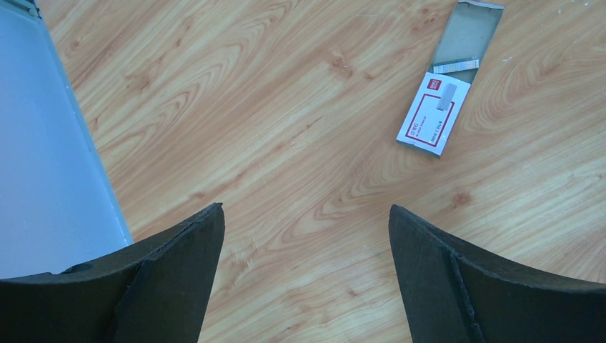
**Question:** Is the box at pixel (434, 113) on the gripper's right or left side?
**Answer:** Right

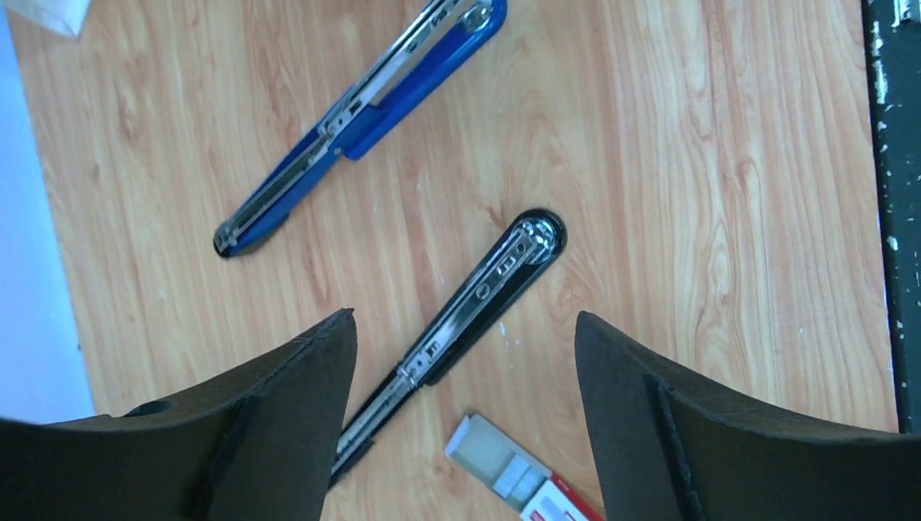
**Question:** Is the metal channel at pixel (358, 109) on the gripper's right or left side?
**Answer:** Left

